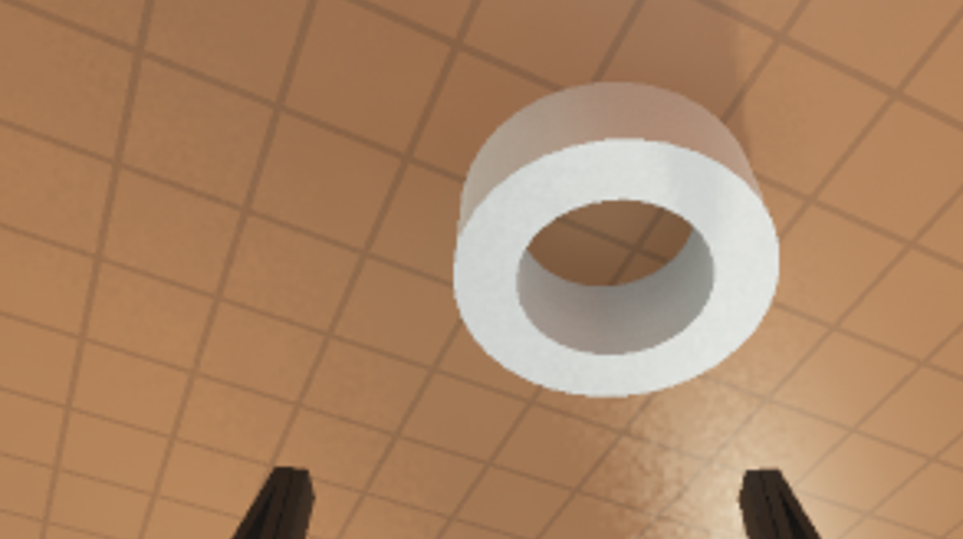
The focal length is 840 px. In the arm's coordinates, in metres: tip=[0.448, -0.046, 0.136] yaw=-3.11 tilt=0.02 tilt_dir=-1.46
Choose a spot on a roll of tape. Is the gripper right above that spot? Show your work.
Roll of tape: at (639, 313)
Spot straight below the gripper: (526, 317)
Error right in the image ≈ 0.020 m
Error up in the image ≈ 0.009 m
Image right, in the arm's axes = (cos(yaw), sin(yaw)) = (cos(-3.11), sin(-3.11)) = (-1.000, -0.032)
Image up, in the arm's axes = (-sin(yaw), cos(yaw)) = (0.032, -1.000)
Move = error right × image right + error up × image up = 0.020 × (-1.000, -0.032) + 0.009 × (0.032, -1.000) = (-0.020, -0.010) m
Target = tip + move = (0.448, -0.046) + (-0.020, -0.010) = (0.428, -0.056) m
Length of the move = √((-0.020)² + (-0.010)²) = 0.022 m
Lined up (within 0.02 m)? 0.022 ≥ 0.02, so no
